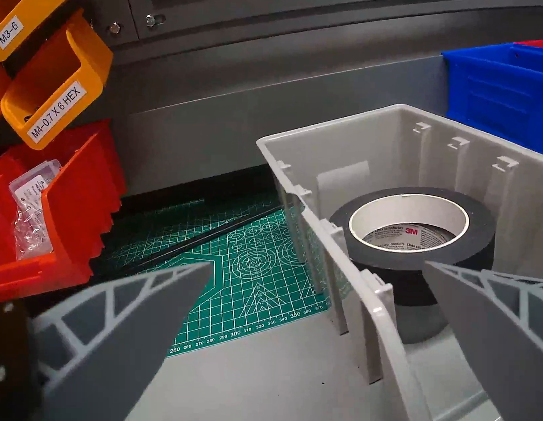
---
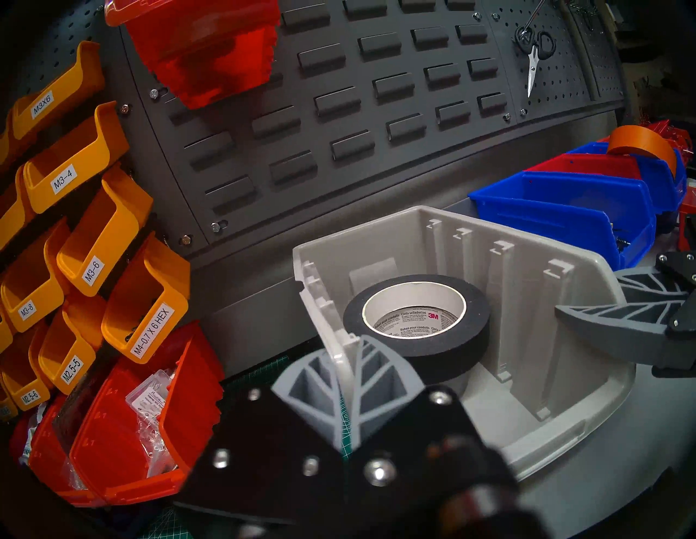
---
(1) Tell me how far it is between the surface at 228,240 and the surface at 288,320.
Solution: 11.3 centimetres
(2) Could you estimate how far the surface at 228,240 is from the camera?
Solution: 29.0 centimetres
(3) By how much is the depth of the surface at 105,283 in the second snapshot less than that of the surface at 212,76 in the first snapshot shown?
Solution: 8.3 centimetres
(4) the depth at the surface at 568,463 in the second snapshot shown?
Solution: 16.0 centimetres
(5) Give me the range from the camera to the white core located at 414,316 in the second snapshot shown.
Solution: 22.1 centimetres
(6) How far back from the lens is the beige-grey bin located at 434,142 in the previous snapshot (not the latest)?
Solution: 25.5 centimetres
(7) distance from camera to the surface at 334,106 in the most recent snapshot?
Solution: 27.8 centimetres
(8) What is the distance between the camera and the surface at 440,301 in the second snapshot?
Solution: 21.3 centimetres
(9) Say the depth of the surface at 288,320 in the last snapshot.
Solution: 30.1 centimetres
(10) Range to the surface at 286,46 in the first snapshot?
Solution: 32.6 centimetres
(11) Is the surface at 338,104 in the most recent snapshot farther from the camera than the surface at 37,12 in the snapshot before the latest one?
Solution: Yes
